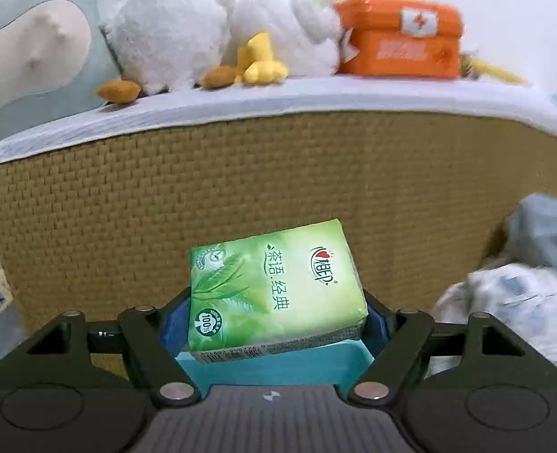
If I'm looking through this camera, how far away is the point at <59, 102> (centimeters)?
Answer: Approximately 36.5 centimeters.
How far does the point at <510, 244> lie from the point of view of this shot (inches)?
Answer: Roughly 16.5 inches.
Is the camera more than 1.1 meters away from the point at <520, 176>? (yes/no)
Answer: No
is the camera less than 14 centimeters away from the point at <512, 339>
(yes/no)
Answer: Yes
